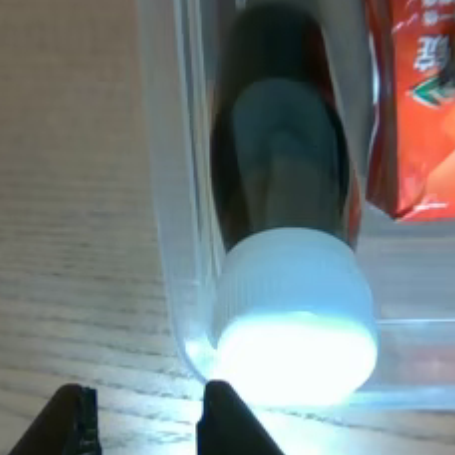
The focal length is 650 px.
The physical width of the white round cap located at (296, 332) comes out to 29 millimetres.
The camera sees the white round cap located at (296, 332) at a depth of 117 millimetres.
